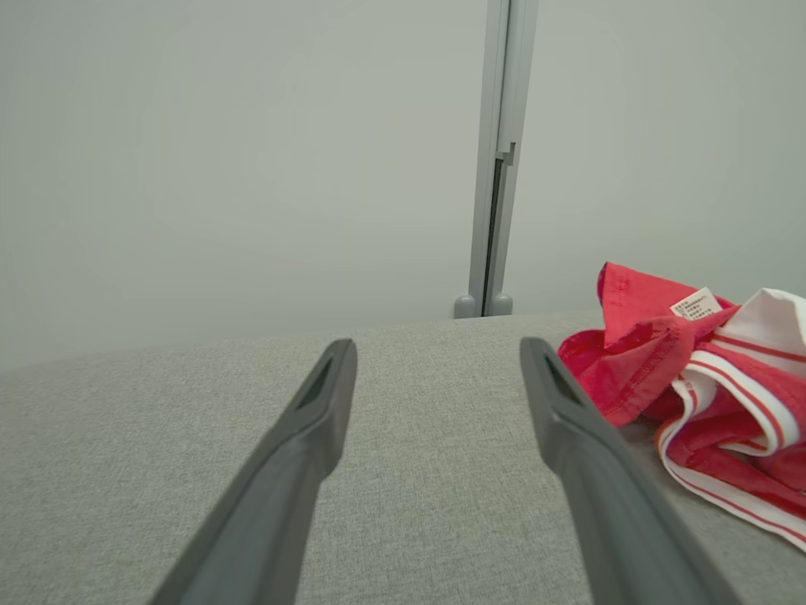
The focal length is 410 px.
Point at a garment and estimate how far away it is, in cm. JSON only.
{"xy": [767, 404], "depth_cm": 19.5}
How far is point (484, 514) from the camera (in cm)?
21.7
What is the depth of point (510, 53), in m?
0.59
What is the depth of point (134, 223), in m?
0.59
